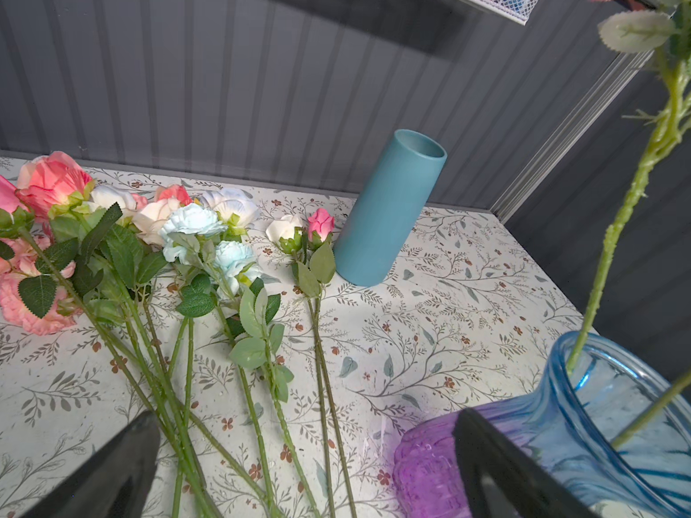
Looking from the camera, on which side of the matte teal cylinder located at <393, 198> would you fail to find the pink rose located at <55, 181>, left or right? right
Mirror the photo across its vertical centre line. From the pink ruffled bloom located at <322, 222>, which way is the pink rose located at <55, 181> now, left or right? right
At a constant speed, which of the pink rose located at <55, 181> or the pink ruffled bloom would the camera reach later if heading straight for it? the pink ruffled bloom
